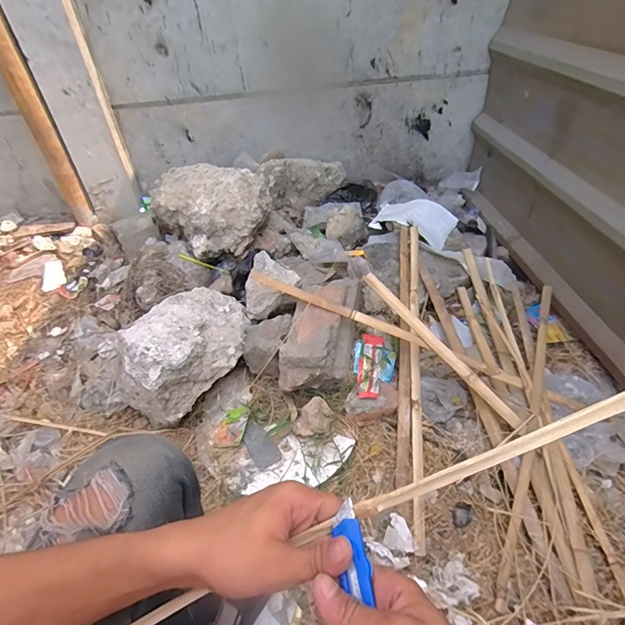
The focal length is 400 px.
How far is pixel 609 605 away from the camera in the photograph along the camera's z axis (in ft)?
2.049

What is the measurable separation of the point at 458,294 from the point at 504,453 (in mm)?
958

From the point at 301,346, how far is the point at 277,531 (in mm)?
632

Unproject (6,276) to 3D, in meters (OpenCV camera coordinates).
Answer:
(-1.026, -0.121, 1.338)

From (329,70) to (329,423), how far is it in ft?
3.708

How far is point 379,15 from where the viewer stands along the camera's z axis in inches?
48.70

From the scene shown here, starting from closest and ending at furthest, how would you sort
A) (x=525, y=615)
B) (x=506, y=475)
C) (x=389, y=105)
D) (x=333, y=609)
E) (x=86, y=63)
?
(x=333, y=609) → (x=525, y=615) → (x=506, y=475) → (x=86, y=63) → (x=389, y=105)

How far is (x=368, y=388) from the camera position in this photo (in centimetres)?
94.3

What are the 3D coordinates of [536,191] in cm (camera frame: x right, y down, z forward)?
(65.9, -35.8, 117.7)

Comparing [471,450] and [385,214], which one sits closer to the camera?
[471,450]

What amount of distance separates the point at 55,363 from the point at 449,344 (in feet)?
3.475

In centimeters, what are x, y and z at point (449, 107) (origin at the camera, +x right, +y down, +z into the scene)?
(49.2, -73.6, 143.4)

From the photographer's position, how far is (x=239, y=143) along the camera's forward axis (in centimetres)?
146.8

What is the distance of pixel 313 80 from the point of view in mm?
1335

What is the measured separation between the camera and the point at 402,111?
143.5cm

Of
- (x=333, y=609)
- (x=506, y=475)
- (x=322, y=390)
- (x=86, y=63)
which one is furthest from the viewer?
(x=86, y=63)

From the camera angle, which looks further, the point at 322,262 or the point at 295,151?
the point at 295,151

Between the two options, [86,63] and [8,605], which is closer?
[8,605]

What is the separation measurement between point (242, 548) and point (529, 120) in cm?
133.1

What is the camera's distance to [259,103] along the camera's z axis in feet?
4.538

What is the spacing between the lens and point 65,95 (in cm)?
124.8

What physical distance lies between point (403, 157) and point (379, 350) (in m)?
0.880

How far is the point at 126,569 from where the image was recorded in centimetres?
28.0
